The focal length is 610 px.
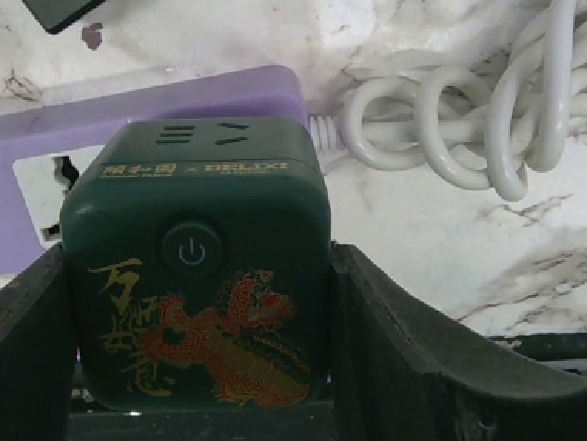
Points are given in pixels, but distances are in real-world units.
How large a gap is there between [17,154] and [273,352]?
0.12m

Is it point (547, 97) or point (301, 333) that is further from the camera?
point (547, 97)

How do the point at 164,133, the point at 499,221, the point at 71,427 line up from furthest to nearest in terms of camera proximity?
the point at 71,427 > the point at 499,221 > the point at 164,133

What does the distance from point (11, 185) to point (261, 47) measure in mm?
97

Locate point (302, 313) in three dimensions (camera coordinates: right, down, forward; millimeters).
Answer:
(2, 19, 126)

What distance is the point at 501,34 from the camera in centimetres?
21.3

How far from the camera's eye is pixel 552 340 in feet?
0.91

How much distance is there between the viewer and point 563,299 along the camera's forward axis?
26.7 centimetres

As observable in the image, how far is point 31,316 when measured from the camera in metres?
0.10

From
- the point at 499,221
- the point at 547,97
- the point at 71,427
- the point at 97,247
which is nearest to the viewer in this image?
the point at 97,247

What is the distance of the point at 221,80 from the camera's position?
20.3 cm

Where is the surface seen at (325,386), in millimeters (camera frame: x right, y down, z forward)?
(7, 35, 132)

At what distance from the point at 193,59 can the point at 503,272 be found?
0.501 ft

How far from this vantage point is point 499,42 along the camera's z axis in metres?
0.21

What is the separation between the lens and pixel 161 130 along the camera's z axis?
15.2 cm

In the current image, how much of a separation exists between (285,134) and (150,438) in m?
0.20

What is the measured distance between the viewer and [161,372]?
12.8cm

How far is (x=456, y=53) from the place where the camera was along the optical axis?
0.706 ft

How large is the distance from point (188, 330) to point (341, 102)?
122 millimetres

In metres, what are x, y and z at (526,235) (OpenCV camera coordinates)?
(0.093, 0.006, 0.251)

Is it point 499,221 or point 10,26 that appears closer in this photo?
point 10,26

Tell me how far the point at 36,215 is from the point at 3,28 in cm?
6.6

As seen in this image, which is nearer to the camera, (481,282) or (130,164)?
(130,164)
